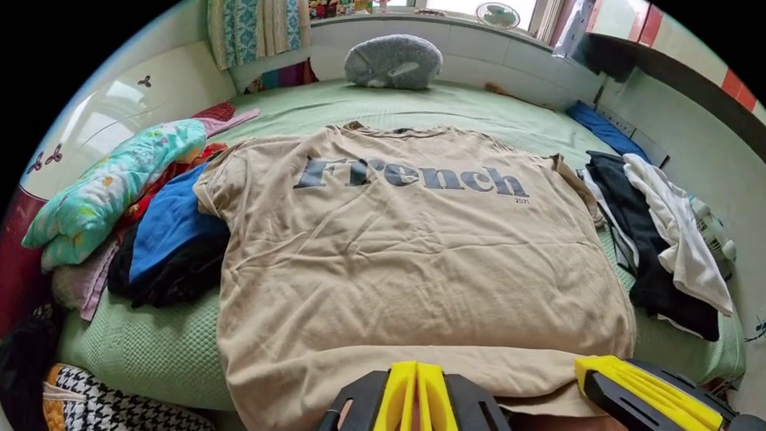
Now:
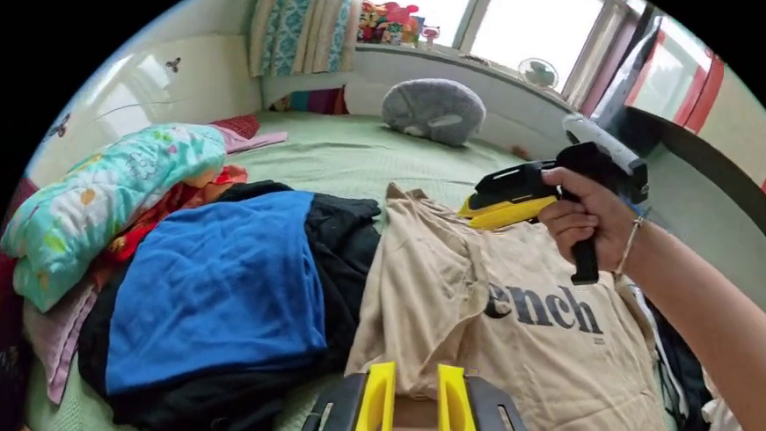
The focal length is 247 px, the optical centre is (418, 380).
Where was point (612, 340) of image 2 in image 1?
[540, 201]
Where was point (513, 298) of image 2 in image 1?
[423, 174]
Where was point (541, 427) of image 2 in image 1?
[432, 248]
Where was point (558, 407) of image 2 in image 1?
[455, 236]
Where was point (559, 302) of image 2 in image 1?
[478, 175]
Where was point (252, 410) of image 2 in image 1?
[216, 256]
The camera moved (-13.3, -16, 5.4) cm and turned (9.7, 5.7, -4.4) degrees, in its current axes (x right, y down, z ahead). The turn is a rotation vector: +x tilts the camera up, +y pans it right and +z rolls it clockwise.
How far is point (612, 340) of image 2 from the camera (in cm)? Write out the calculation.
In image 1: (540, 201)
Lens distortion: too large to triangulate
Depth ~ 33.7 cm
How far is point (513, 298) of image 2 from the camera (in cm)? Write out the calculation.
In image 1: (423, 174)
Lens distortion: too large to triangulate
Depth ~ 31.7 cm
